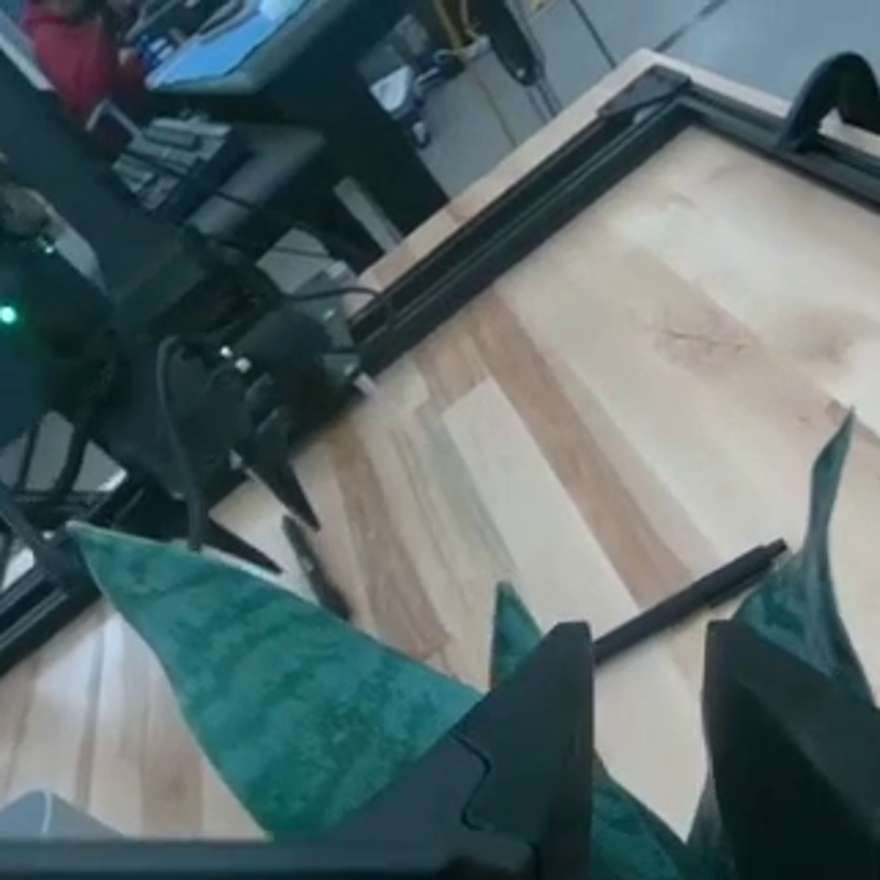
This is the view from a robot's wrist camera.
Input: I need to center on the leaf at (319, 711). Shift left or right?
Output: left
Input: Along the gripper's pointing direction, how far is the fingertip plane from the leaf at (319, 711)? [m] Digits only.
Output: 0.047
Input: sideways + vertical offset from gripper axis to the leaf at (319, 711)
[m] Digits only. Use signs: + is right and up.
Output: (-0.057, -0.041)
